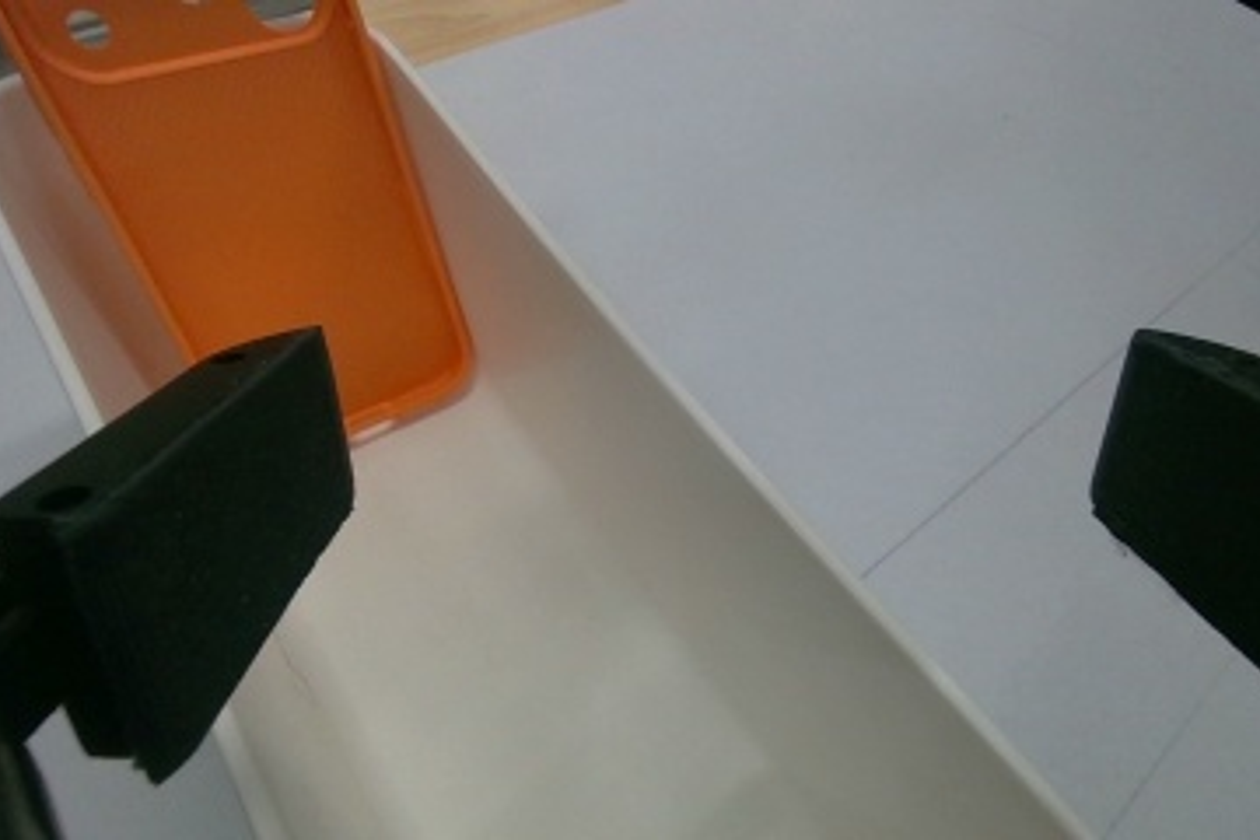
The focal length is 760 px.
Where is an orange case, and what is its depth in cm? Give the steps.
Pixel: (222, 113)
Endpoints: (127, 250), (390, 103)
Apparent span = √((390 - 127)² + (250 - 103)²) = 301 px
Actual span ≈ 7.7 cm
Depth = focal length · actual span / apparent span = 760 · 7.7 / 301 = 19.4 cm
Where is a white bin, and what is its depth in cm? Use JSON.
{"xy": [582, 656], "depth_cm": 20.9}
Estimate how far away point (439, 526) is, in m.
0.22
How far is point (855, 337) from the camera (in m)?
0.29
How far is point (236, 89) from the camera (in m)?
0.19
